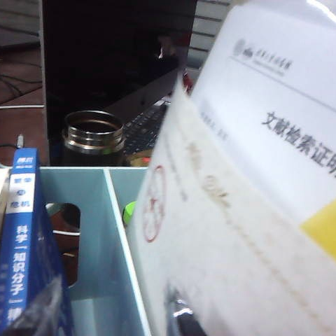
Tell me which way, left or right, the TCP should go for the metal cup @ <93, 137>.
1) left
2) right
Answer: 1
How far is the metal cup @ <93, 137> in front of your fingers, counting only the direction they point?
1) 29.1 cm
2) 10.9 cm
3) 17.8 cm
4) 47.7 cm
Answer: 1
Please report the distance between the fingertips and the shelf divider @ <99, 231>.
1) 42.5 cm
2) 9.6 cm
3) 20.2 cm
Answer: 3
